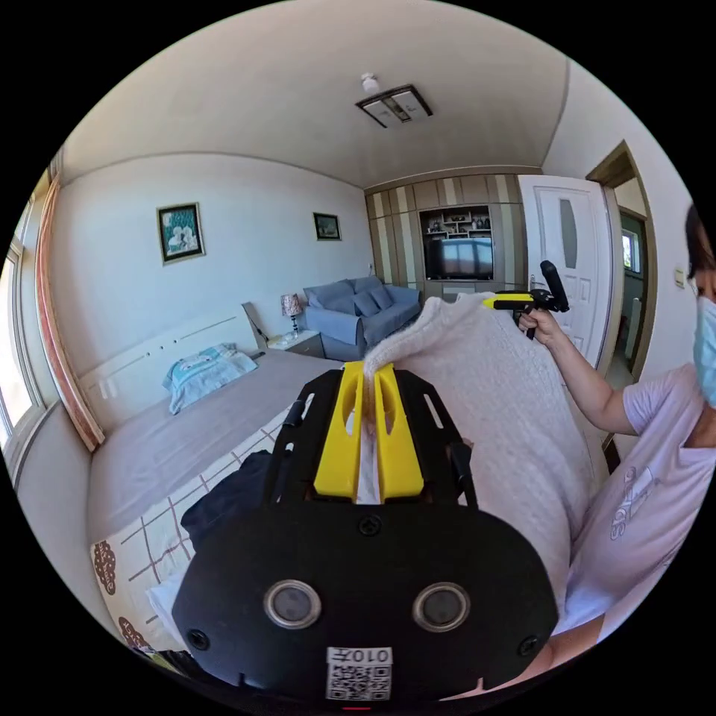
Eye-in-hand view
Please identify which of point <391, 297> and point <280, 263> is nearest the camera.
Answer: Between point <280, 263> and point <391, 297>, the nearer to the camera turns out to be point <280, 263>.
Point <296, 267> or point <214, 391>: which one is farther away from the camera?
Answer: Seen from the camera, of point <296, 267> and point <214, 391> the further one is point <296, 267>.
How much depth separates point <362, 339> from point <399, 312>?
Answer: The distance from the camera to point <399, 312> exceeds that to point <362, 339> by 88 cm.
